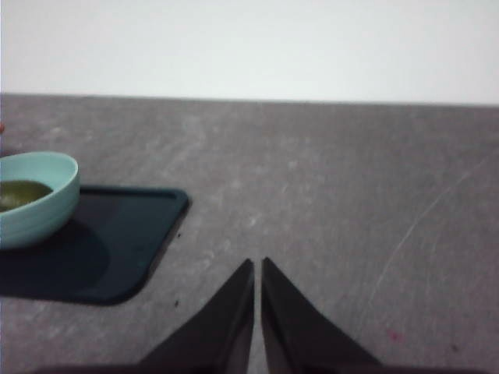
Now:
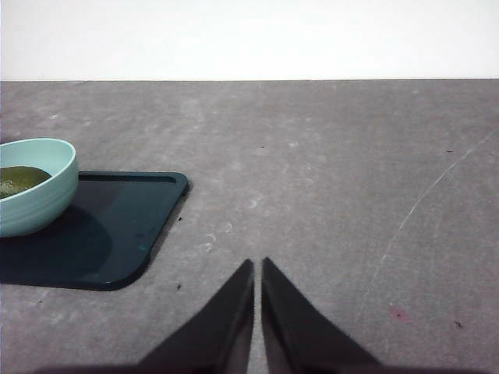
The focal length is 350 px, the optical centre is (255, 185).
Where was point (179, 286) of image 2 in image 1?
[177, 303]
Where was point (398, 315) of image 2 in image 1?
[394, 337]
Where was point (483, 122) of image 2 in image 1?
[478, 147]
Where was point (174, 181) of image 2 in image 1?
[174, 198]
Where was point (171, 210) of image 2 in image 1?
[171, 226]
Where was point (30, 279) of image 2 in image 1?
[27, 292]
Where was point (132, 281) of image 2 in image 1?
[131, 297]
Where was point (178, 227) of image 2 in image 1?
[177, 244]
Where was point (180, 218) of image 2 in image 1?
[179, 234]
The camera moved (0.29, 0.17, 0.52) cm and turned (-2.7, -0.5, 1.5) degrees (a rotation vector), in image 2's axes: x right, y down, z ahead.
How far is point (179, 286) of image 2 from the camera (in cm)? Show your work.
In image 1: (177, 303)
Lens distortion: small
Without the rotation = (177, 303) rotated by (2.7, 0.5, -1.5) degrees = (184, 287)
Parallax in x = 184 − 179 = 5 px, too small to triangulate
Estimated depth ≈ 26.9 cm
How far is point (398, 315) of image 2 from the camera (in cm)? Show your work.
In image 1: (394, 337)
Lens distortion: small
Without the rotation = (394, 337) rotated by (2.7, 0.5, -1.5) degrees = (399, 315)
Parallax in x = 399 − 398 = 1 px, too small to triangulate
Estimated depth ≈ 23.7 cm
